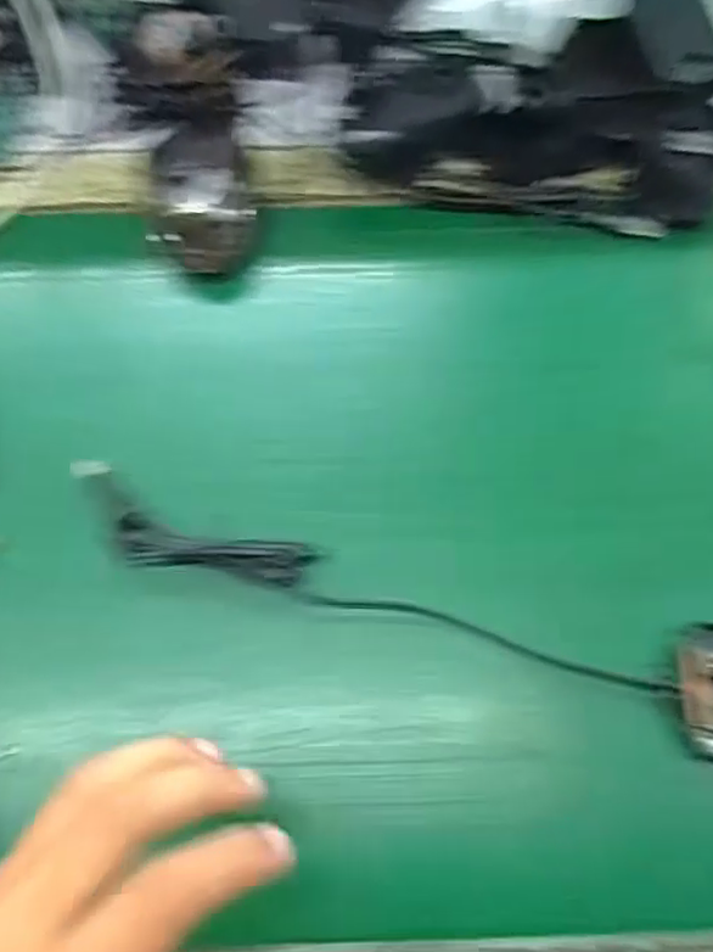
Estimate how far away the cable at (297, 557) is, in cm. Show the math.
Edges: (74, 463), (677, 695)
Actual span: about 31.1 cm
Apparent span = sqrt((677 - 74)^2 + (695 - 463)^2) = 646 px
Focal length: about 720 px
Depth = focal length * actual span / apparent span = 720 * 31.1 / 646 = 34.7 cm
